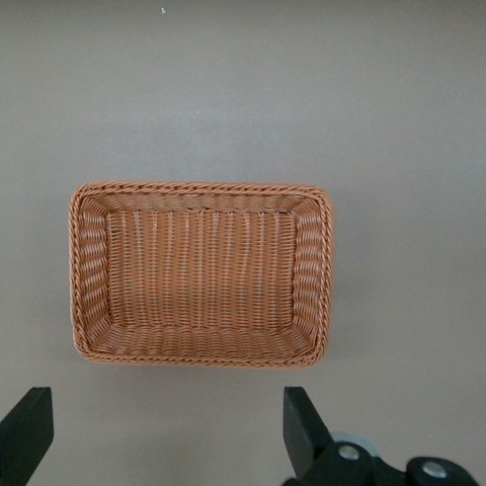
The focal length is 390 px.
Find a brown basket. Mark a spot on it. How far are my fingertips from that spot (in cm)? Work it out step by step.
Where the fingertips would meet: at (168, 395), depth ~ 16.4 cm
Brown basket: at (193, 272), depth ~ 57.6 cm
Ahead = object depth - fingertip depth = 57.6 - 16.4 = 41.2 cm
Right of the fingertips ~ 1.1 cm
Down from the fingertips ~ -2.5 cm
Distance = sqrt(ahead**2 + right**2 + down**2) = sqrt(41.2**2 + 1.1**2 + (-2.5)**2) = 41.3 cm
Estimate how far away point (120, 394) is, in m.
0.600
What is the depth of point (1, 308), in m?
0.592
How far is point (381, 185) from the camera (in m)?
0.556
